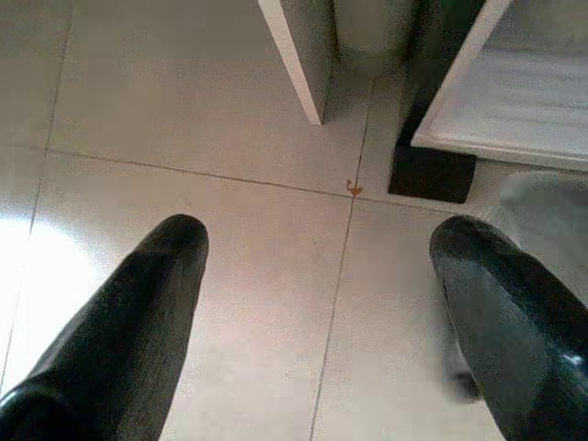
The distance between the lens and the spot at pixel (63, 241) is twenty-six inches.
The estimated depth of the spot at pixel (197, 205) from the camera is twenty-four inches.
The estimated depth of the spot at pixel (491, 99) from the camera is nineteen inches.
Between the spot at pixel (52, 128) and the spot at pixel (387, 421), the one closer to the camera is the spot at pixel (387, 421).
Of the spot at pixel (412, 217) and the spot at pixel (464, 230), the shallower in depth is the spot at pixel (464, 230).
